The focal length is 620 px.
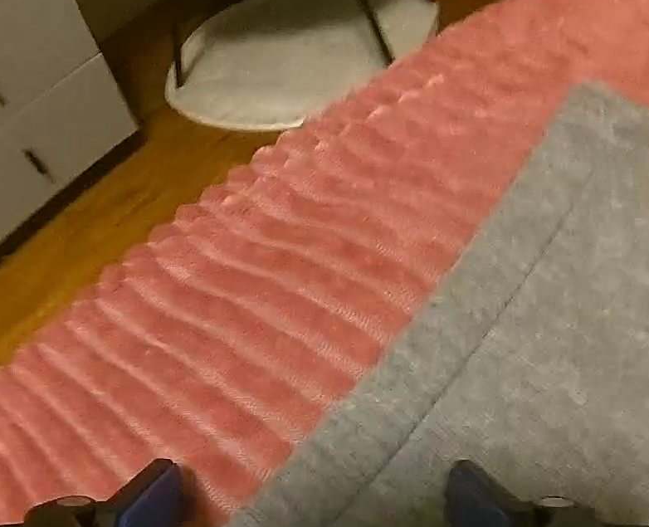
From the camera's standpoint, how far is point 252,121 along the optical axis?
1.082 m

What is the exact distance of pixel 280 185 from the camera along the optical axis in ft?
0.722

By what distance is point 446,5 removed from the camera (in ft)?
4.185

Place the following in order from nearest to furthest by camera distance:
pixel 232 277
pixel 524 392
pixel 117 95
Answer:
pixel 524 392, pixel 232 277, pixel 117 95

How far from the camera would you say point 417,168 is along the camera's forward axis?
0.203m

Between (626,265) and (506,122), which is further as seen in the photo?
(506,122)

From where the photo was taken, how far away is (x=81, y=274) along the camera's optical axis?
3.184ft

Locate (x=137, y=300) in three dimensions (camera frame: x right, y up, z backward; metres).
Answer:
(-0.061, -0.011, -0.196)

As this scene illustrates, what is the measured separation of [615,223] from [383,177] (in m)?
0.076

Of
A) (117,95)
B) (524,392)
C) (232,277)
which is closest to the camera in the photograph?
(524,392)

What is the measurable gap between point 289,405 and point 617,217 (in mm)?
107

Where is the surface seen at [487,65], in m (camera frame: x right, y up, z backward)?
(0.065, 0.080, -0.236)

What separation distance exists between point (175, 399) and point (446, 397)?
0.240 feet

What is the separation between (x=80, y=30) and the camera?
0.908 metres

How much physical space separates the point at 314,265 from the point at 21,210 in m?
0.953

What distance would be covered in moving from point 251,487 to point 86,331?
8.5cm

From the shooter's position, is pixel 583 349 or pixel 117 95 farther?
pixel 117 95

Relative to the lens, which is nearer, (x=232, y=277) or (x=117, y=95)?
(x=232, y=277)

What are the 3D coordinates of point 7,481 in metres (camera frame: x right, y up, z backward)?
(-0.094, -0.062, -0.158)

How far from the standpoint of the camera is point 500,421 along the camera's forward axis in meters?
0.140

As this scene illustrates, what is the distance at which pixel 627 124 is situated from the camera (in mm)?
184

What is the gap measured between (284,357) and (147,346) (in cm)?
4.4

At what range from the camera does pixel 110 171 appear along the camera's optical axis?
1133 millimetres
